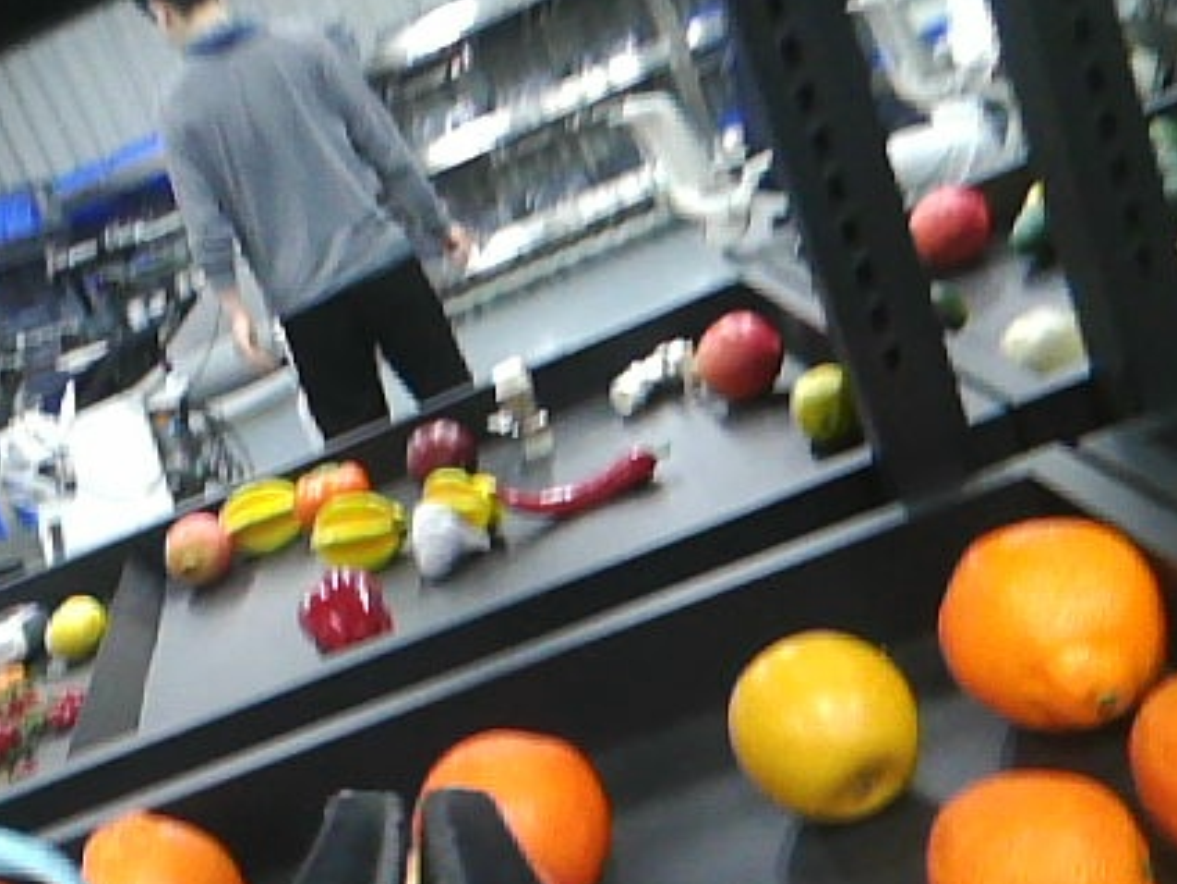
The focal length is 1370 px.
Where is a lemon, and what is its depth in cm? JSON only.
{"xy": [821, 721], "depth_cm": 60.8}
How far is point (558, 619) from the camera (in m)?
0.894
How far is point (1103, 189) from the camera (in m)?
0.716
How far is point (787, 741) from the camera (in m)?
0.613
